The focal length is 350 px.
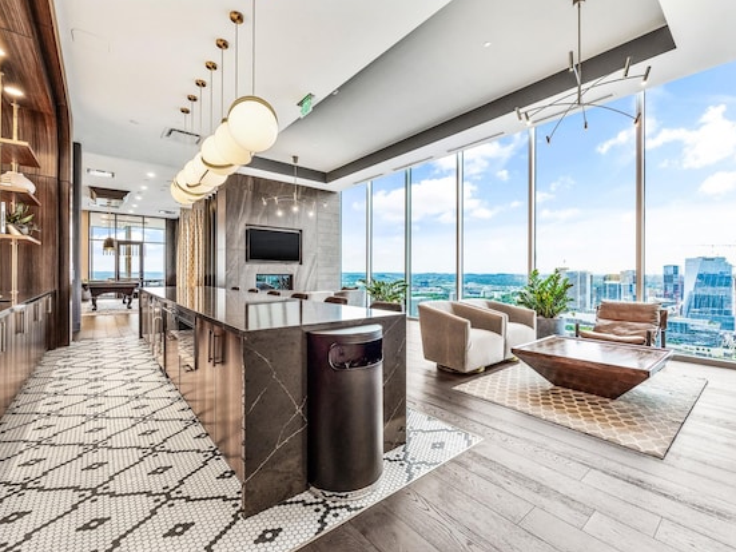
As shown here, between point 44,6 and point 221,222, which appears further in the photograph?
point 221,222

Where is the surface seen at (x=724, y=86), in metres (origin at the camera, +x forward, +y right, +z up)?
(4.17, 4.17, 2.22)

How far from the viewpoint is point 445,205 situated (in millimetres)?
7199

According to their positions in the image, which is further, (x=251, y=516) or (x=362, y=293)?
(x=362, y=293)

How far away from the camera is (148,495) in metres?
1.79

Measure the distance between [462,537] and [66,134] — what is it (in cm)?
615

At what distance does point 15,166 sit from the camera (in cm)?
404

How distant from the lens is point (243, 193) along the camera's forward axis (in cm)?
773

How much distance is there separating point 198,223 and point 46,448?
779 cm

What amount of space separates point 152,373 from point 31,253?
2.39m

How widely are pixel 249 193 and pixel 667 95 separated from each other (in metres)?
7.26

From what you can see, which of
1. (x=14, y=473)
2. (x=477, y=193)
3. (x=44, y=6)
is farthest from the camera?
(x=477, y=193)

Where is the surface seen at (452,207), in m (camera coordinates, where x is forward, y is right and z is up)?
(7.06, 1.68, 1.36)

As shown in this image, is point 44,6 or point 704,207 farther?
point 704,207

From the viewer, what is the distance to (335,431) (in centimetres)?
174

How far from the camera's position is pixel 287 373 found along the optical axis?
173cm

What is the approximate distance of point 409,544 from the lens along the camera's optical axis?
1.48 meters

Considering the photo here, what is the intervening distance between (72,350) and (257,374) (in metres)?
4.78

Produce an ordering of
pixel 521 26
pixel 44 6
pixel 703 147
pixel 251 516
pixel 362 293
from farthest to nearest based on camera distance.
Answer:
pixel 362 293 → pixel 703 147 → pixel 521 26 → pixel 44 6 → pixel 251 516

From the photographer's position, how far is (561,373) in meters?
3.23

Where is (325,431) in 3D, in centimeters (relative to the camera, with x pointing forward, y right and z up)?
(175, -21, -77)

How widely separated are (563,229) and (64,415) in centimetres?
636

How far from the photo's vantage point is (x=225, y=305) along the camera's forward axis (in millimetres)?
2614
